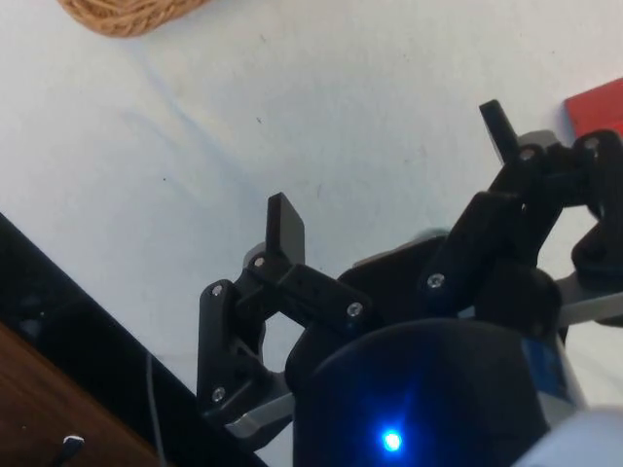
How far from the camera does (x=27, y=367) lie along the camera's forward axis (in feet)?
2.742

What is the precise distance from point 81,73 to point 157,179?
0.108m

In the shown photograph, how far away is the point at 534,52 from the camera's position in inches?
16.53

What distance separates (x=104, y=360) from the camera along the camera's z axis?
0.828 m

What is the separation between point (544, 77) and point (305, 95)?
0.176 meters

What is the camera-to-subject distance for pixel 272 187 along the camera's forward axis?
525 mm

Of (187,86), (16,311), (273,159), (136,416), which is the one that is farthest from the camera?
(136,416)

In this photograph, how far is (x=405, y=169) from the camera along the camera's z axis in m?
0.499

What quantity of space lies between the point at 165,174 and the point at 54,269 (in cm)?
23.2

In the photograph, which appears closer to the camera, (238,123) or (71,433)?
(238,123)

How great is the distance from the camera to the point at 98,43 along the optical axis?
44.5 cm

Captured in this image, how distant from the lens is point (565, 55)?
42.0 centimetres

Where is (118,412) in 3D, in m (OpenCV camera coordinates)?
(-0.302, 0.260, 0.923)

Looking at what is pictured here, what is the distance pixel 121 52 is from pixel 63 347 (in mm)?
501

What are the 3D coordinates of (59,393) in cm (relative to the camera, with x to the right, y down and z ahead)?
(-37.1, 21.9, 87.3)

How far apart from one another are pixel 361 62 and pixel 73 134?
0.251 metres

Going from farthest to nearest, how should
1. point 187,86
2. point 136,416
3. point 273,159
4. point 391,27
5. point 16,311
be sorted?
point 136,416
point 16,311
point 273,159
point 187,86
point 391,27

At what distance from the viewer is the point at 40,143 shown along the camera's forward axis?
0.515 metres

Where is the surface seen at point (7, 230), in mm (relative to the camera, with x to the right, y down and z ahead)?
(-315, -14, 615)

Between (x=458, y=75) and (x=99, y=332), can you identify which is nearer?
(x=458, y=75)

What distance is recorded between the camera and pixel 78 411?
2.960 feet

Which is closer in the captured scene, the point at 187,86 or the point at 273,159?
the point at 187,86

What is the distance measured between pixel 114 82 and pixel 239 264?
214 mm
